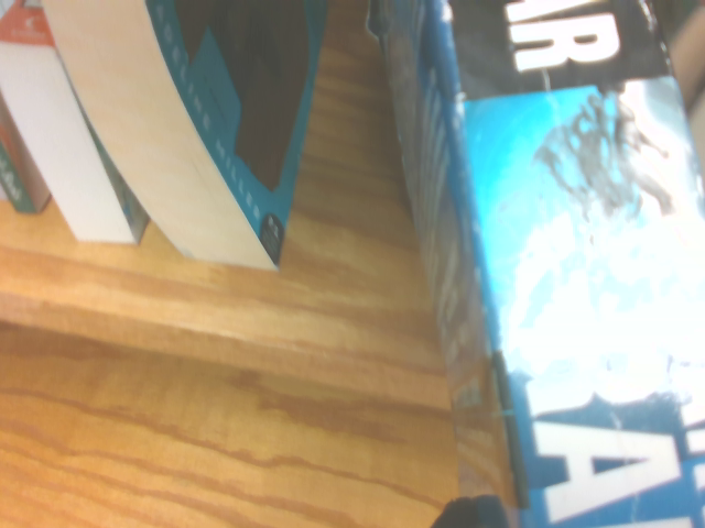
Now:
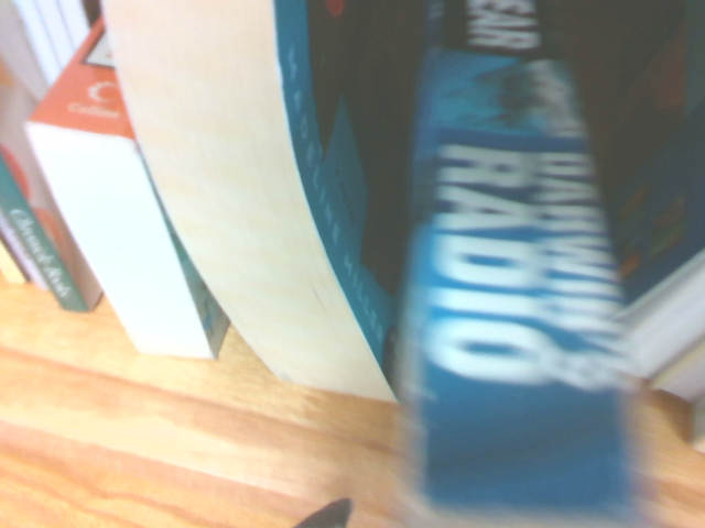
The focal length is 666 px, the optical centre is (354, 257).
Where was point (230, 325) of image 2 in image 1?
[151, 222]
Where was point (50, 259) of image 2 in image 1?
[4, 165]
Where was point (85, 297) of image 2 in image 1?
[34, 200]
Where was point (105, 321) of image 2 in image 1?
[51, 221]
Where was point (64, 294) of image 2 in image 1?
[17, 197]
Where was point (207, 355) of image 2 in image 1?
[130, 240]
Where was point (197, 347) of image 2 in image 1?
[121, 231]
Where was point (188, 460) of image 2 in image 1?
[117, 310]
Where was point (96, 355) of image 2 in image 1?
[44, 244]
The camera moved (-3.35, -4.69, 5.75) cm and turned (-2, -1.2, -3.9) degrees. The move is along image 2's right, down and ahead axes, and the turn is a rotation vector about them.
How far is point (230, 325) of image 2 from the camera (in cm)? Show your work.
Same point in image 1: (151, 222)
Lens distortion: small
Corrected for the turn = (151, 222) rotated by (2, 1.2, 3.9) degrees = (169, 186)
Disparity in y = 186 - 325 = -139 px
Pixels from centre = 186 - 257 = -71 px
Depth = (focal length · move down - pixels from centre · move ahead) / disparity = (666 · (-4.69) - (-71) · 5.75) / (-139) = (-3123.54 - (-408.25)) / (-139) = -2715.29 / (-139) = 19.5 cm
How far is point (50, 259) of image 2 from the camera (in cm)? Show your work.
Same point in image 1: (4, 165)
Lens distortion: small
Corrected for the turn = (4, 165) rotated by (2, 1.2, 3.9) degrees = (27, 119)
Disparity in y = 119 - 259 = -140 px
Pixels from centre = 119 - 257 = -138 px
Depth = (focal length · move down - pixels from centre · move ahead) / disparity = (666 · (-4.69) - (-138) · 5.75) / (-140) = (-3123.54 - (-793.5)) / (-140) = -2330.04 / (-140) = 16.6 cm
